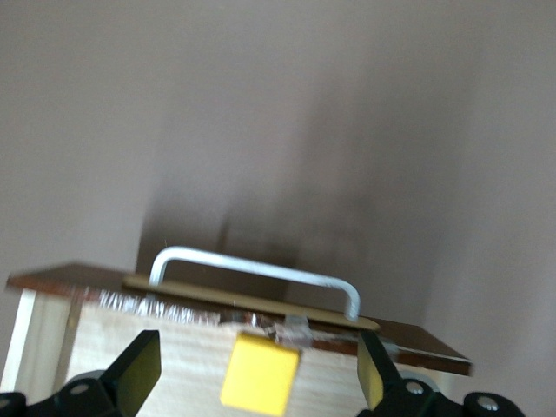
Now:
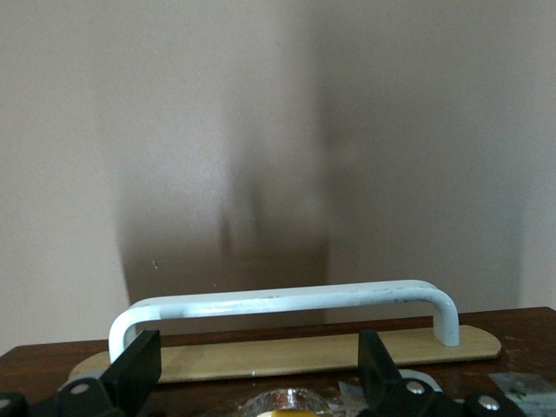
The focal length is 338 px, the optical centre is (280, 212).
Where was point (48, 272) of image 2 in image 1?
[85, 225]
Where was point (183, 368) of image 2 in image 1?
[193, 292]
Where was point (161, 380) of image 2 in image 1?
[179, 294]
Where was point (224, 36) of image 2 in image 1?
[264, 105]
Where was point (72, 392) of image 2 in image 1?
on the gripper
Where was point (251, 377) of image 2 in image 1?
[232, 305]
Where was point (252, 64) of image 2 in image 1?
[276, 127]
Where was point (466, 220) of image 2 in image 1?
[391, 271]
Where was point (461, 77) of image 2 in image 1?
[408, 175]
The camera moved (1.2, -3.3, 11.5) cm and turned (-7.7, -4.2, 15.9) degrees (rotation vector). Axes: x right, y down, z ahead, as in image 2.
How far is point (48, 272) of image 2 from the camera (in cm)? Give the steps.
Same point in image 1: (85, 225)
Lens distortion: small
Without the rotation = (85, 225) rotated by (7.7, 4.2, -15.9) degrees = (122, 228)
Parallax in x = 122 - 48 = 74 px
Pixels from centre = 122 - 280 = -158 px
Depth = (focal length * move right - pixels from centre * move ahead) / parallax = (338 * 1.2 - (-158) * 11.5) / 74 = (405.6 - (-1817)) / 74 = 2222.6 / 74 = 30.0 cm
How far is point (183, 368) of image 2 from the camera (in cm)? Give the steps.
Same point in image 1: (193, 292)
Lens distortion: small
Without the rotation = (193, 292) rotated by (7.7, 4.2, -15.9) degrees = (239, 261)
Parallax in y = 261 - 368 = -107 px
Pixels from centre = 261 - 212 = 49 px
Depth = (focal length * move down - pixels from centre * move ahead) / parallax = (338 * (-3.3) - 49 * 11.5) / (-107) = (-1115.4 - 563.5) / (-107) = -1678.9 / (-107) = 15.7 cm
